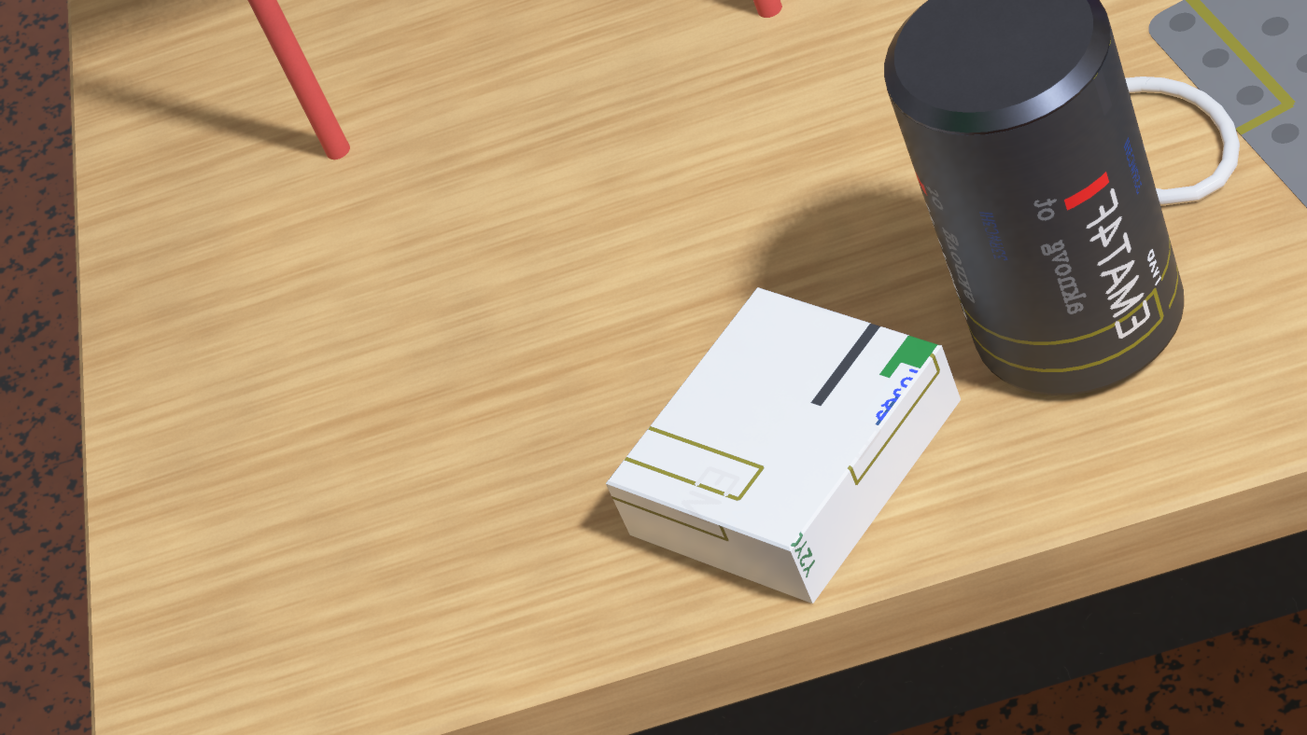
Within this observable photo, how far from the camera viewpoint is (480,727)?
1074 mm

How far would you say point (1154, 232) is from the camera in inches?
41.70

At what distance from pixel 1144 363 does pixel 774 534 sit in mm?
127

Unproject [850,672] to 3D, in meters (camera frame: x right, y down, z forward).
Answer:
(0.118, 0.184, 2.158)

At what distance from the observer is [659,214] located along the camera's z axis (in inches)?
46.99

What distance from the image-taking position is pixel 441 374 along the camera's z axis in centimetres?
117.3

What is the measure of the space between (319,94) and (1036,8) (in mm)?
313

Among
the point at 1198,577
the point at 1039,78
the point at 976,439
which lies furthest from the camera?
the point at 1198,577

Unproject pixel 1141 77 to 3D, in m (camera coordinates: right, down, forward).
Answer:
(0.158, -0.094, 1.161)

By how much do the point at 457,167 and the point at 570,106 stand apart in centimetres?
4.5

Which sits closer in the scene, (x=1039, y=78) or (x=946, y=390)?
(x=1039, y=78)

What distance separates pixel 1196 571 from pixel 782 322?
1.08 metres

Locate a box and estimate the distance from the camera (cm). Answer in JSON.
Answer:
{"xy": [784, 443], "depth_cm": 107.1}

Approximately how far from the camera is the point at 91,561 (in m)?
1.16

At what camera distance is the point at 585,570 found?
1.10m

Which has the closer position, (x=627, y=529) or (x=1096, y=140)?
(x=1096, y=140)

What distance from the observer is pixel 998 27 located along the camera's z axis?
40.26 inches

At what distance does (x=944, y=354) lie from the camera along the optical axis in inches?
42.63
